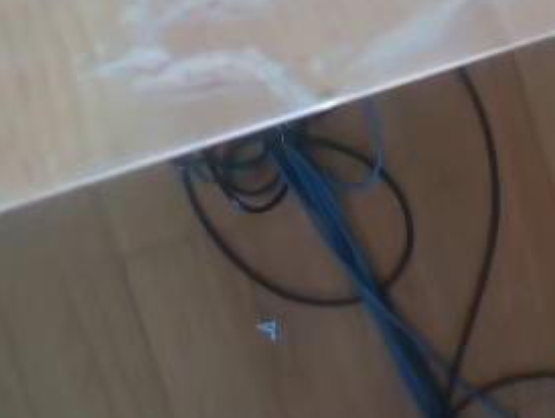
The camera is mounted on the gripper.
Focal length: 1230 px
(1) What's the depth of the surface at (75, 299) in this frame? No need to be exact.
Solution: 91 cm.
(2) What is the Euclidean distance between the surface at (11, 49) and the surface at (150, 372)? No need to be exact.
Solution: 60 cm.
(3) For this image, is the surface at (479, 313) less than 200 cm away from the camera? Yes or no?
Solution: Yes.
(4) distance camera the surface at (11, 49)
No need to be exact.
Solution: 33 cm.
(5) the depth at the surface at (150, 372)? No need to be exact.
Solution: 91 cm.
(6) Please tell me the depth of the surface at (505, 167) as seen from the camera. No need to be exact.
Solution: 86 cm.
